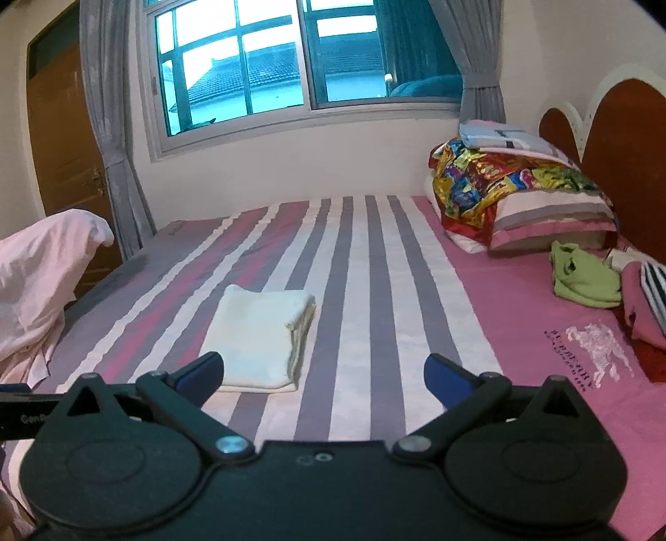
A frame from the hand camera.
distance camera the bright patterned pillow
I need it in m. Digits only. 0.68
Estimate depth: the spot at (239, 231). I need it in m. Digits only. 1.23
